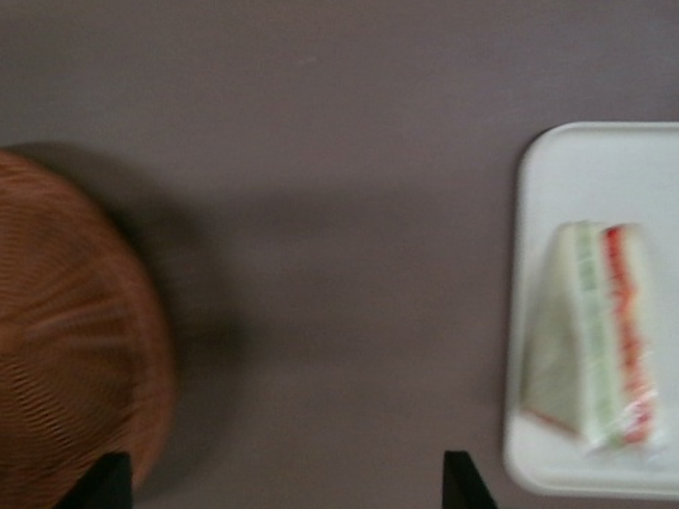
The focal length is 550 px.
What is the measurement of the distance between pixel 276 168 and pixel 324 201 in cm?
4.1

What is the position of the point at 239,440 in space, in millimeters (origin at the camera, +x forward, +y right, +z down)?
(427, -77, 144)

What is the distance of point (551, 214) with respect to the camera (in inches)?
14.28

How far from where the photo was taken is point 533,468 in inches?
15.70

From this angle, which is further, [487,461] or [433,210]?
[487,461]

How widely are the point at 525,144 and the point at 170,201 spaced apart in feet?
0.823

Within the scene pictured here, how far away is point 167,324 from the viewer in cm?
41.4

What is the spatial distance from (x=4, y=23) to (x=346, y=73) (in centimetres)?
24.4

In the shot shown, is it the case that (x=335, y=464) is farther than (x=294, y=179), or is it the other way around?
(x=335, y=464)

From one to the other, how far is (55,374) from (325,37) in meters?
0.316

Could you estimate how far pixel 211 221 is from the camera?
395 millimetres

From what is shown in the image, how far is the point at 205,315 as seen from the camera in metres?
0.409

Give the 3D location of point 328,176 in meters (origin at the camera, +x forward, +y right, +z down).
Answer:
(0.379, -0.008, -0.054)

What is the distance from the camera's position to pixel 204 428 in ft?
1.403

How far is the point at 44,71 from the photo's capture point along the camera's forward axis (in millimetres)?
388

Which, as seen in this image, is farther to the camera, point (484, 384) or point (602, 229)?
point (484, 384)

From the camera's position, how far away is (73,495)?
0.119 m

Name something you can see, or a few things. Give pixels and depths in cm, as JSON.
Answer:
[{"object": "sandwich", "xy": [595, 338], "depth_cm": 36.7}, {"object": "round reddish-brown basket", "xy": [6, 318], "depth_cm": 41.3}]
